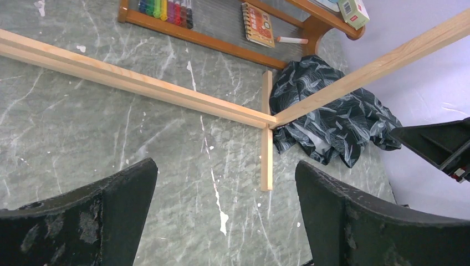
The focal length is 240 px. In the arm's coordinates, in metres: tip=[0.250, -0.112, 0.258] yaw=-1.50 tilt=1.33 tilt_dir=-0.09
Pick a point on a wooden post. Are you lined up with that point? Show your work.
Wooden post: at (266, 135)
Going straight down, the gripper lands at: (136, 201)
Error right in the picture ≈ 0.229 m
Error up in the picture ≈ 0.145 m
Picture right, in the arm's axes = (cos(yaw), sin(yaw)) = (cos(-1.50), sin(-1.50)) = (0.071, -0.997)
Picture up, in the arm's axes = (-sin(yaw), cos(yaw)) = (0.997, 0.071)
Move = error right * picture right + error up * picture up = 0.229 * (0.071, -0.997) + 0.145 * (0.997, 0.071) = (0.161, -0.218) m
New position = tip + move = (0.250, -0.112) + (0.161, -0.218) = (0.411, -0.330) m
Length of the move = sqrt(0.161^2 + (-0.218)^2) = 0.271 m
Lined up (within 0.02 m)? 0.271 >= 0.02, so no
